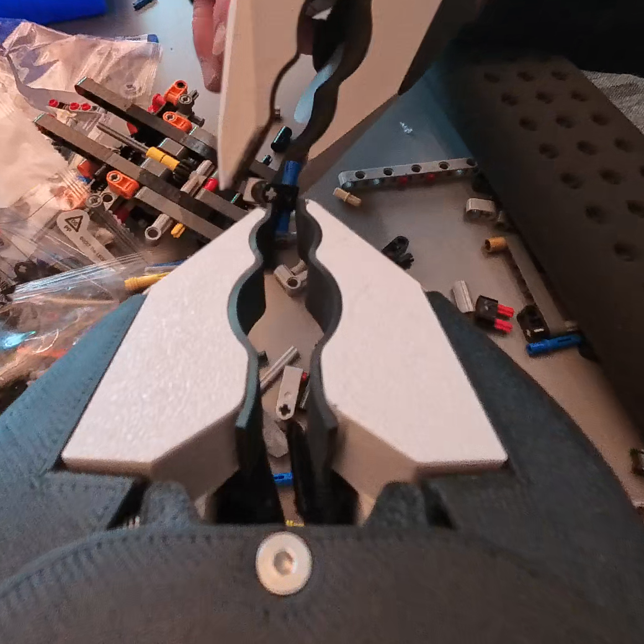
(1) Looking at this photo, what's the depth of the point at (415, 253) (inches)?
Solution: Close to 9.2 inches.
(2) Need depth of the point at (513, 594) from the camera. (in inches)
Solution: About 2.1 inches from the camera.
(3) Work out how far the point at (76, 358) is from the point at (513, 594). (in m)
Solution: It comes to 0.071 meters.
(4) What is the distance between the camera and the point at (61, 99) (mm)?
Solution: Roughly 262 millimeters from the viewpoint.
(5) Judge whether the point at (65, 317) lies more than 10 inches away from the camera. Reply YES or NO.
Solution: NO
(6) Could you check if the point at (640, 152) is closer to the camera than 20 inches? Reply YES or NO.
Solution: YES
